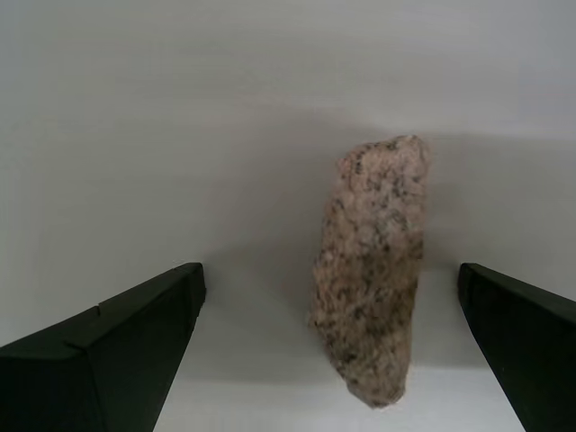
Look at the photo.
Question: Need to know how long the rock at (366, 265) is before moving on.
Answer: That's around 6.2 cm.

